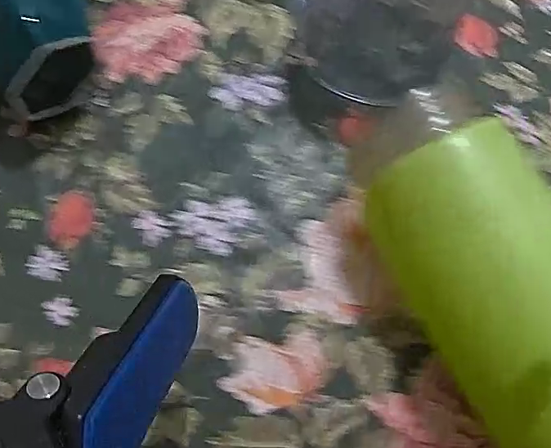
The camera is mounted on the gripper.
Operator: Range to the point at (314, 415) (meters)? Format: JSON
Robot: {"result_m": 0.174}
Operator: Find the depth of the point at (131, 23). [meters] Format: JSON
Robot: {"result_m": 0.226}
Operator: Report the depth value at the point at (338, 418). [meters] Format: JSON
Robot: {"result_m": 0.174}
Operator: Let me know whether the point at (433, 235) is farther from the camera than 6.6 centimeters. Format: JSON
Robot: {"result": true}
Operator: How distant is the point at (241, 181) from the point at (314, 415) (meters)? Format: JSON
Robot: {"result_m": 0.094}
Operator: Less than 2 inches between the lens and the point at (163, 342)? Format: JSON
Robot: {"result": false}
